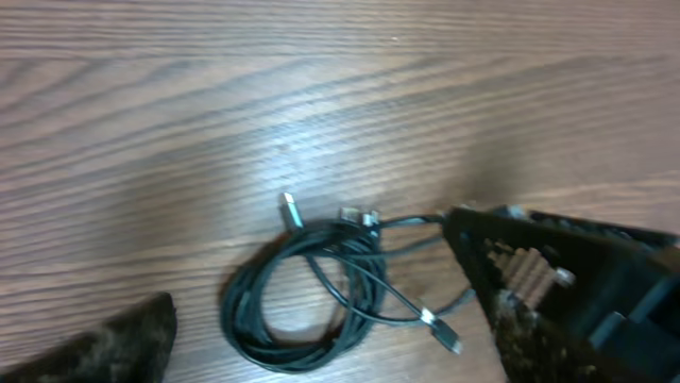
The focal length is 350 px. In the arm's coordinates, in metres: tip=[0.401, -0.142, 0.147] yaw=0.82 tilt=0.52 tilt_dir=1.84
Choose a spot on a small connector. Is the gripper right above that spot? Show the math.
Small connector: pixel (291, 216)
Spot straight below the gripper: (276, 236)
Offset right in the image ≈ 0.009 m
Offset up in the image ≈ 0.015 m
Image right, in the arm's axes = (cos(yaw), sin(yaw)) = (cos(0.82), sin(0.82)) = (0.682, 0.731)
Image up, in the arm's axes = (-sin(yaw), cos(yaw)) = (-0.731, 0.682)
Move = offset right * image right + offset up * image up = 0.009 * (0.682, 0.731) + 0.015 * (-0.731, 0.682) = (-0.005, 0.017) m
New position = tip + move = (0.401, -0.142) + (-0.005, 0.017) = (0.396, -0.125) m
Distance to move = sqrt((-0.005)^2 + 0.017^2) = 0.018 m
Lined up (within 0.02 m)? 0.018 < 0.02, so yes
